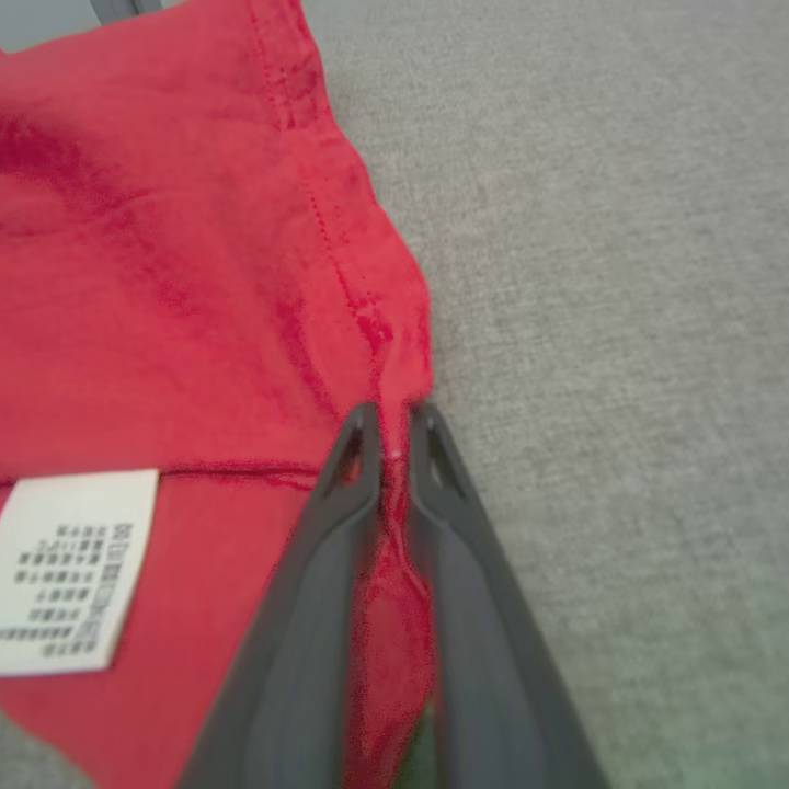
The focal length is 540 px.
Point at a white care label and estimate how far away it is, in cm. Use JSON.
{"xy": [52, 571], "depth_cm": 8.4}
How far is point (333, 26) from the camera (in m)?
0.220
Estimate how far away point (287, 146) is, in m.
0.137
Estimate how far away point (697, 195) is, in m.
0.123
